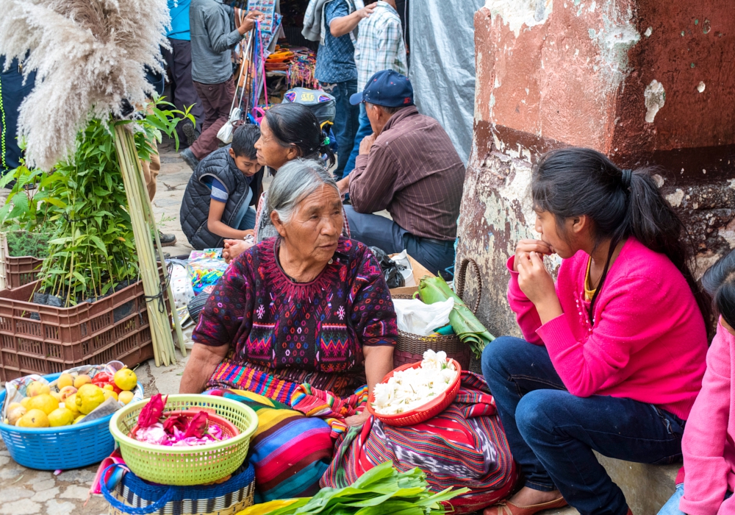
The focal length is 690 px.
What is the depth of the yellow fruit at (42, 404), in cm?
285.9
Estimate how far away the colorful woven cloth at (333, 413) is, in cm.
266.2
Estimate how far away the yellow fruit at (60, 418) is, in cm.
280.3
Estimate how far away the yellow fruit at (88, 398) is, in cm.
287.5
